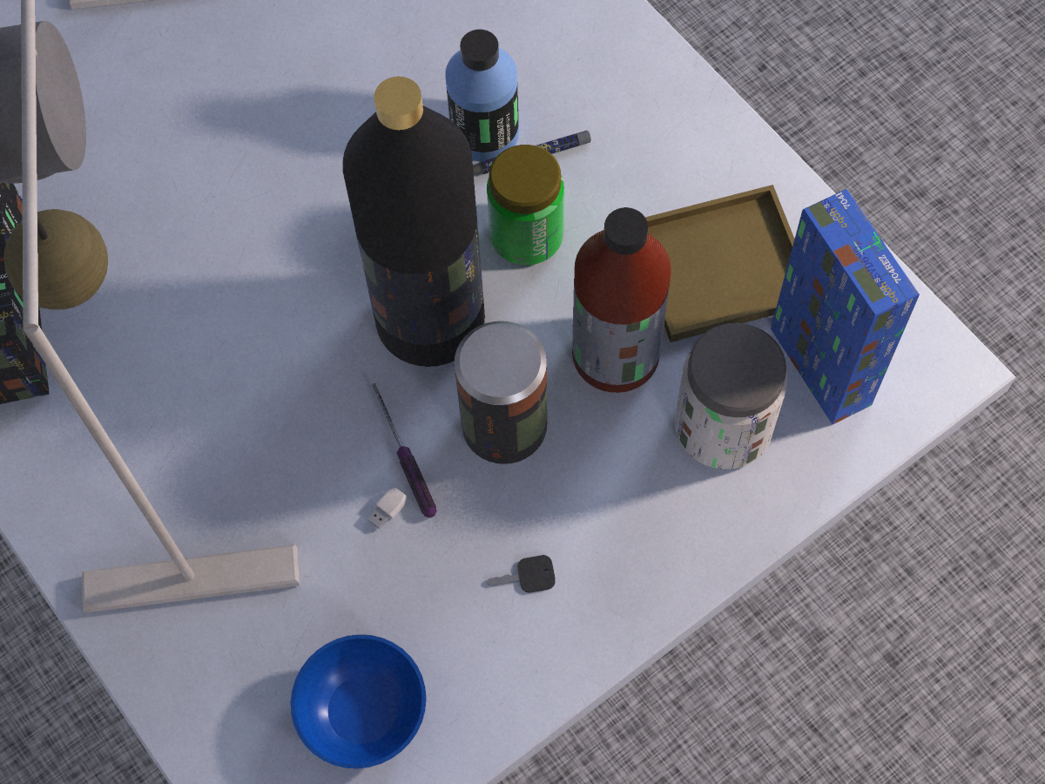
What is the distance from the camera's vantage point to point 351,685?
1.222 meters

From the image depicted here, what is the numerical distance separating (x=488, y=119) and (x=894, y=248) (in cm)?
117.0

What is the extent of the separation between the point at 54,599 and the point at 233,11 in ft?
1.782

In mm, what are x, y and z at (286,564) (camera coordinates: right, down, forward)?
(-175, 128, 1253)

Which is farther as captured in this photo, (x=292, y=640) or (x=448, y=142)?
(x=292, y=640)

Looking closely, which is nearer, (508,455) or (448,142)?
(448,142)

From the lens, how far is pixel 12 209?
133.1 cm

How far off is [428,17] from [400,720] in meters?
0.620

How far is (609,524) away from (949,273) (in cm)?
124.2

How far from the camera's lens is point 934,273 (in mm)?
2362

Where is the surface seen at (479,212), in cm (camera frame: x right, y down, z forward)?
(-3.6, -14.8, 138.7)

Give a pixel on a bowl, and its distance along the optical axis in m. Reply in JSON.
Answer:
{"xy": [358, 701], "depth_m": 1.217}

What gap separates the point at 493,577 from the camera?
4.129ft

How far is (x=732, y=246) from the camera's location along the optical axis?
1367mm

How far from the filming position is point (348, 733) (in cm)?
120.8

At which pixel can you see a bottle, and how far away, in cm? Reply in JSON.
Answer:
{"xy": [619, 303], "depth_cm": 118.7}

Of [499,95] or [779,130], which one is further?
[779,130]

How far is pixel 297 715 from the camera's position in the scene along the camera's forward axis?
3.901 feet

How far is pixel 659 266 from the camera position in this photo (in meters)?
1.188
